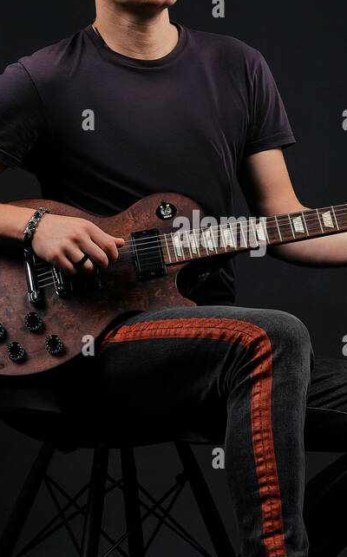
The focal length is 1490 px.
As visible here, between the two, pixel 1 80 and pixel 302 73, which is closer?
pixel 1 80

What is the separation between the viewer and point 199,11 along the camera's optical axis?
456cm

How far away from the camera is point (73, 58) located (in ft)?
10.5

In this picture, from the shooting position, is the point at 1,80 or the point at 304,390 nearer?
the point at 304,390

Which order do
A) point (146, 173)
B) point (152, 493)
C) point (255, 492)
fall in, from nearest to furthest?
1. point (255, 492)
2. point (146, 173)
3. point (152, 493)

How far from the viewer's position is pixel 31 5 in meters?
4.58

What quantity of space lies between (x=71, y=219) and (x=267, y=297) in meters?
1.61

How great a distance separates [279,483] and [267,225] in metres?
0.69

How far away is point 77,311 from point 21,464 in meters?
1.53

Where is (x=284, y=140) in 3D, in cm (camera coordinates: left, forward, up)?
(-25, 338, 31)

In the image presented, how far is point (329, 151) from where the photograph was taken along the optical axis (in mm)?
4483

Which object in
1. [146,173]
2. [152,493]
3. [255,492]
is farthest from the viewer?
[152,493]

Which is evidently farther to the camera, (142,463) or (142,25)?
(142,463)

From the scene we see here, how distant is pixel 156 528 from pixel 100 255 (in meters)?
0.84

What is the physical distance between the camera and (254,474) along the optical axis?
256cm

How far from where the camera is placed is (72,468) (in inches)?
173

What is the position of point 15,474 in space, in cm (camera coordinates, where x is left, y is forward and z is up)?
(46, 437, -57)

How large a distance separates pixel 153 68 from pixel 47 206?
0.42m

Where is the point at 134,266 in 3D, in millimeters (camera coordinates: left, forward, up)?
(77, 2976, 23)

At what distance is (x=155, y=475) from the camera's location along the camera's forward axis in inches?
176

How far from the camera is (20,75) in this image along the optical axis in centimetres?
314

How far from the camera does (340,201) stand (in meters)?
4.42

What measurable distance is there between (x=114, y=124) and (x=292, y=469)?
3.01 feet
